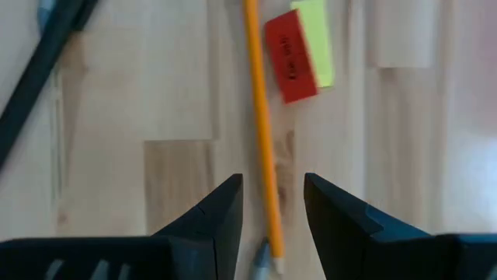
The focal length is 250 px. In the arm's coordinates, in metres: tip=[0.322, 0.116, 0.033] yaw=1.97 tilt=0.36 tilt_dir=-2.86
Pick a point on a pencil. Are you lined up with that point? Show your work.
Pencil: at (262, 148)
Where the gripper would land: (268, 173)
Offset right in the picture ≈ -0.004 m
Offset up in the picture ≈ 0.015 m
Picture right, in the arm's axes = (cos(yaw), sin(yaw)) = (cos(1.97), sin(1.97)) = (-0.389, 0.921)
Picture up, in the arm's axes = (-sin(yaw), cos(yaw)) = (-0.921, -0.389)
Move = offset right × picture right + offset up × picture up = -0.004 × (-0.389, 0.921) + 0.015 × (-0.921, -0.389) = (-0.012, -0.010) m
Goal = tip + move = (0.322, 0.116) + (-0.012, -0.010) = (0.310, 0.106) m
Length of the move = √((-0.012)² + (-0.010)²) = 0.016 m
Lined up (within 0.02 m)? 0.016 < 0.02, so yes
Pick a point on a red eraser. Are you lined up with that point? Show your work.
Red eraser: at (291, 55)
Where the gripper would land: (268, 173)
Offset right in the picture ≈ 0.011 m
Offset up in the picture ≈ 0.066 m
Picture right, in the arm's axes = (cos(yaw), sin(yaw)) = (cos(1.97), sin(1.97)) = (-0.389, 0.921)
Picture up, in the arm's axes = (-sin(yaw), cos(yaw)) = (-0.921, -0.389)
Move = offset right × picture right + offset up × picture up = 0.011 × (-0.389, 0.921) + 0.066 × (-0.921, -0.389) = (-0.065, -0.016) m
Goal = tip + move = (0.322, 0.116) + (-0.065, -0.016) = (0.257, 0.100) m
Length of the move = √((-0.065)² + (-0.016)²) = 0.067 m
Lined up (within 0.02 m)? 0.067 ≥ 0.02, so no
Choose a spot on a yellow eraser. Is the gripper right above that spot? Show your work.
Yellow eraser: at (318, 39)
Where the gripper would land: (268, 173)
Offset right in the picture ≈ 0.029 m
Offset up in the picture ≈ 0.078 m
Picture right, in the arm's axes = (cos(yaw), sin(yaw)) = (cos(1.97), sin(1.97)) = (-0.389, 0.921)
Picture up, in the arm's axes = (-sin(yaw), cos(yaw)) = (-0.921, -0.389)
Move = offset right × picture right + offset up × picture up = 0.029 × (-0.389, 0.921) + 0.078 × (-0.921, -0.389) = (-0.083, -0.004) m
Goal = tip + move = (0.322, 0.116) + (-0.083, -0.004) = (0.239, 0.112) m
Length of the move = √((-0.083)² + (-0.004)²) = 0.083 m
Lined up (within 0.02 m)? 0.083 ≥ 0.02, so no
